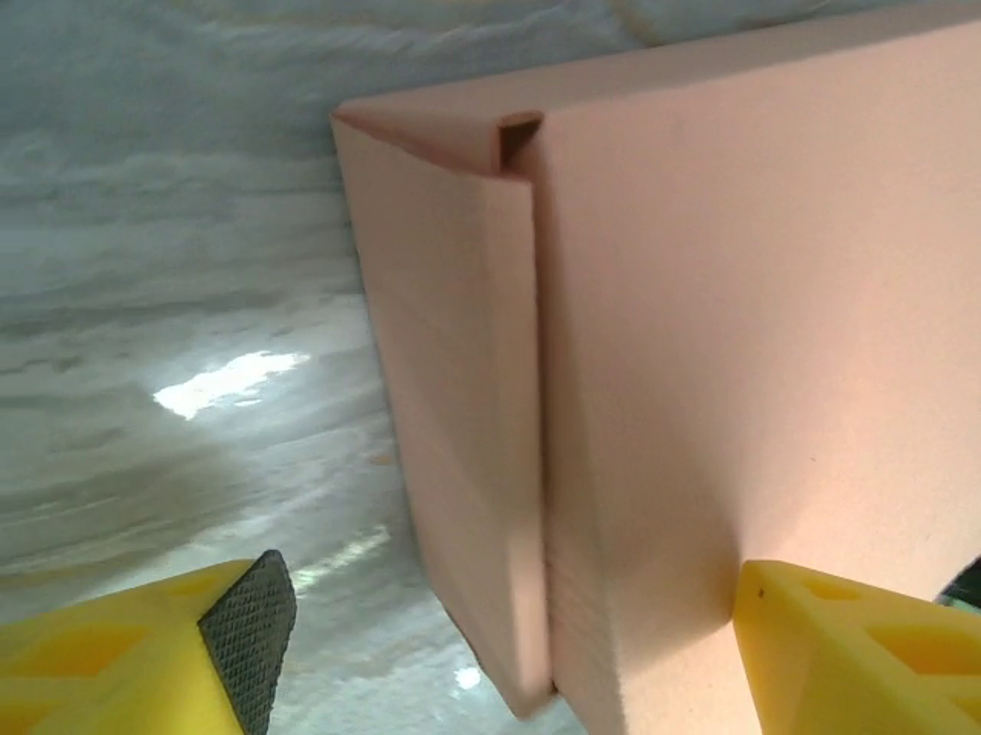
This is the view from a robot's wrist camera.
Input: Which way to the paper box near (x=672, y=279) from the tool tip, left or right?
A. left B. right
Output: B. right
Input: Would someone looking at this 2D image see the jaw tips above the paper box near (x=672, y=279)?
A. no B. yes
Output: A. no
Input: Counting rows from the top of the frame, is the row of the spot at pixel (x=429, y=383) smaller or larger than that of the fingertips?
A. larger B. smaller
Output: B. smaller
